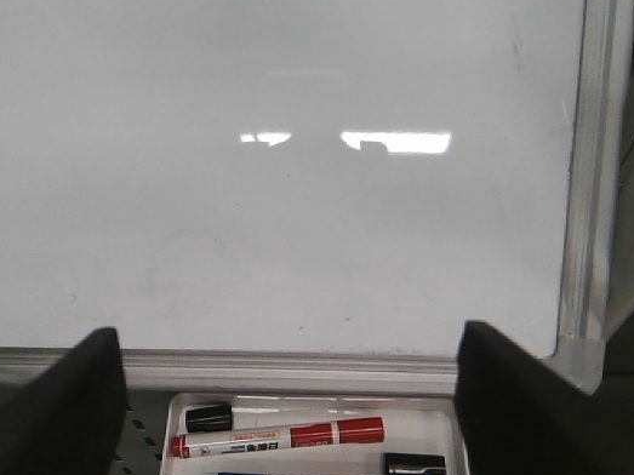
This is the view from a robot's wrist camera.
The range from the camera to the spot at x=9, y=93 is 25.2 centimetres.
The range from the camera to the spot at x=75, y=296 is 27.7 centimetres.
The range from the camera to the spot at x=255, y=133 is 25.8 centimetres.
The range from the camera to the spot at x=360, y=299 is 27.9 centimetres.
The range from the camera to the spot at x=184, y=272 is 27.4 centimetres.
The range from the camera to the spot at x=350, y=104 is 25.5 centimetres.
